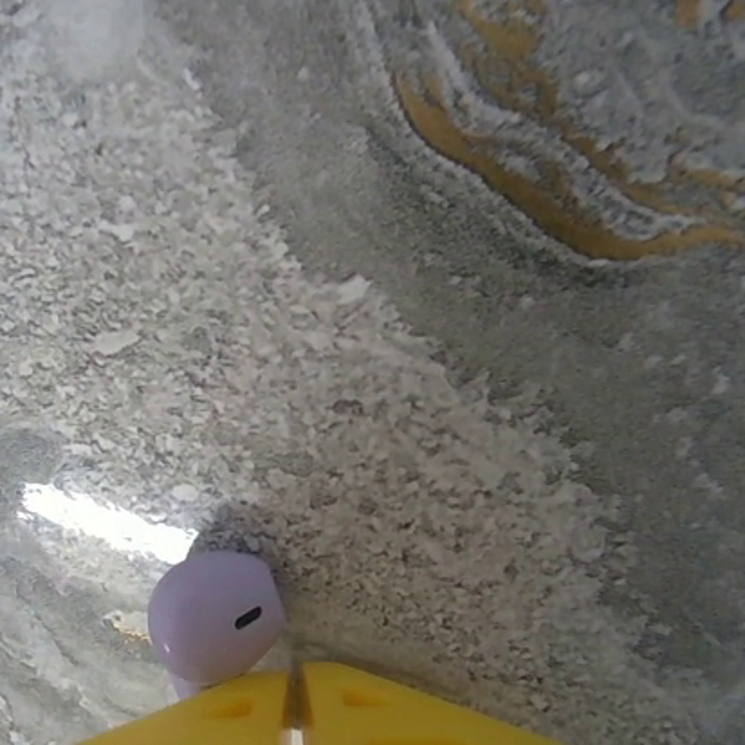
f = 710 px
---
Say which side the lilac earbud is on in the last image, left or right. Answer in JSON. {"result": "left"}
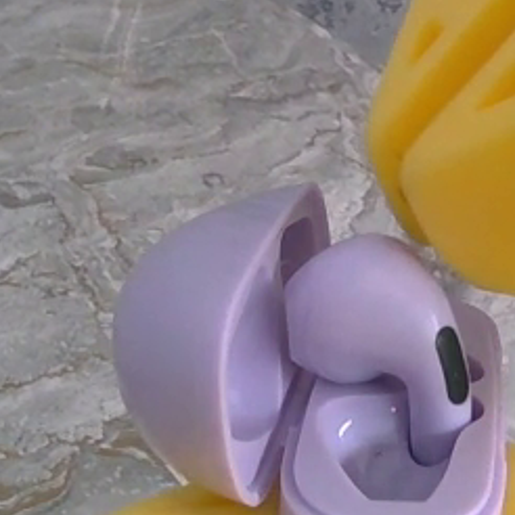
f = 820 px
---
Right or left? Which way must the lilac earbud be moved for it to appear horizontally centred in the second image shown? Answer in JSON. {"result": "left"}
